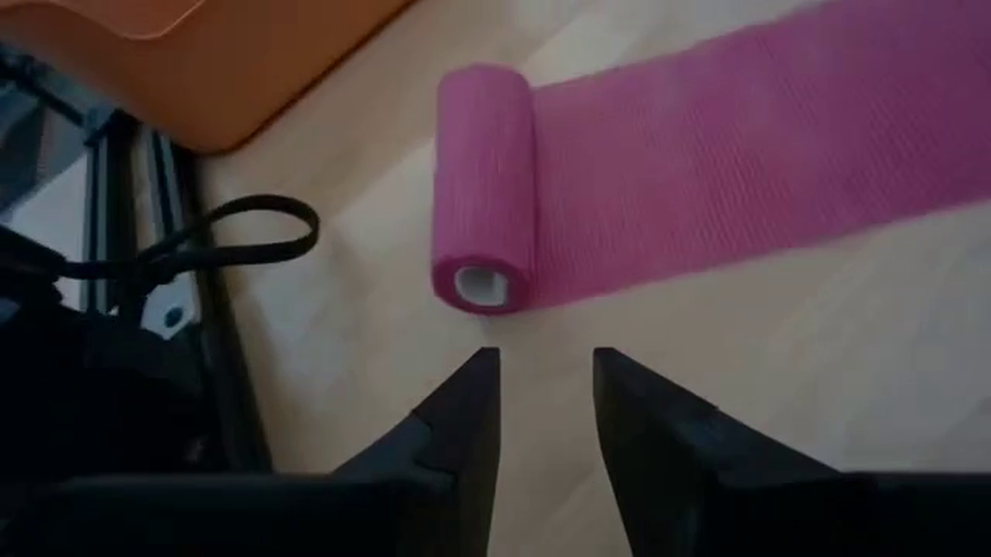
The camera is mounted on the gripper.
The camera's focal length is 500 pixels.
For a straight-on approach to the small roll at (486, 184), shift the end effector 15 millimetres to the left and 27 millimetres up.
The approach depth from the fingertips to the small roll at (486, 184) is about 81 millimetres.
